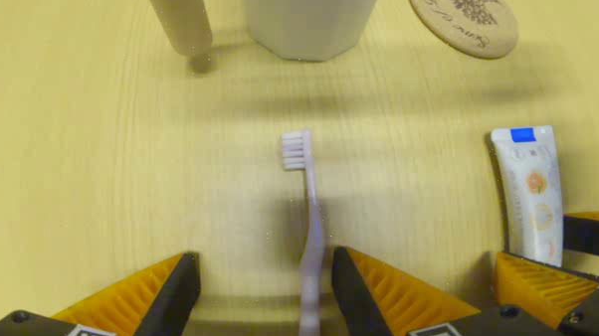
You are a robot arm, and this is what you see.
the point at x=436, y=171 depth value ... 17.5cm
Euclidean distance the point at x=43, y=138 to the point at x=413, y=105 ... 23.9cm
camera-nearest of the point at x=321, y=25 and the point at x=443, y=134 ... the point at x=321, y=25
